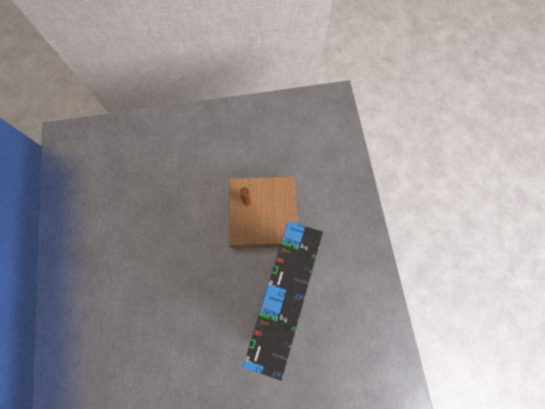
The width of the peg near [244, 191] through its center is 1.6cm.
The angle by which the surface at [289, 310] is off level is 0°.
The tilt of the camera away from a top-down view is 16°.
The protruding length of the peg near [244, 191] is 6.4cm.
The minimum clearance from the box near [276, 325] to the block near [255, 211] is 0.6cm.
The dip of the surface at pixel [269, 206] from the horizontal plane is 0°.
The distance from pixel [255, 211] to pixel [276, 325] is 27.8cm.
